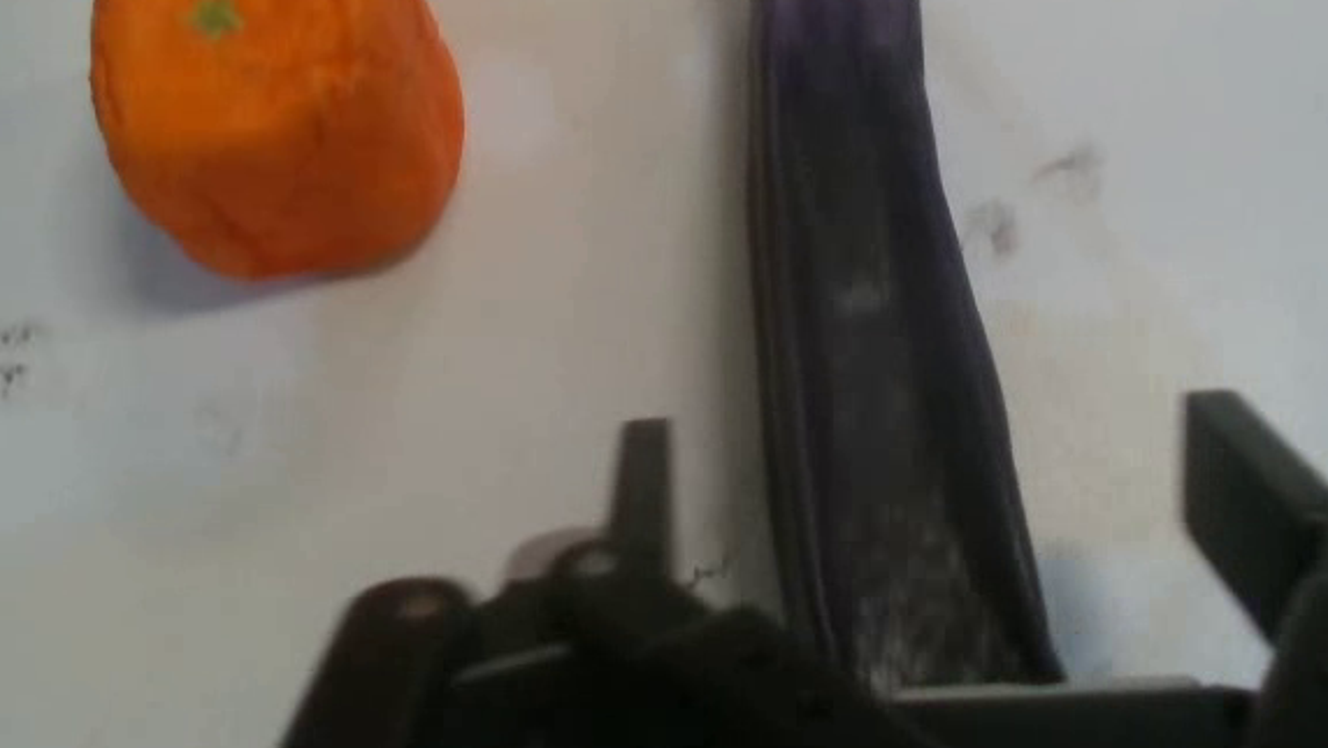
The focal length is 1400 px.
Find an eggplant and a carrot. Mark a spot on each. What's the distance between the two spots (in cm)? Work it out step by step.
Eggplant: at (876, 249), depth ≈ 23.6 cm
Carrot: at (275, 75), depth ≈ 22.0 cm
Difference in the image plane ≈ 10.0 cm
Depth difference = 23.6 − 22.0 = 1.6 cm
Distance = √(difference in the image plane² + depth difference²) = √(10.0² + 1.6²) = 10.1 cm
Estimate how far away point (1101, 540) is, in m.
0.234
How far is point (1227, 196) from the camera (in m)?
0.259
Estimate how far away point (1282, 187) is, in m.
0.260
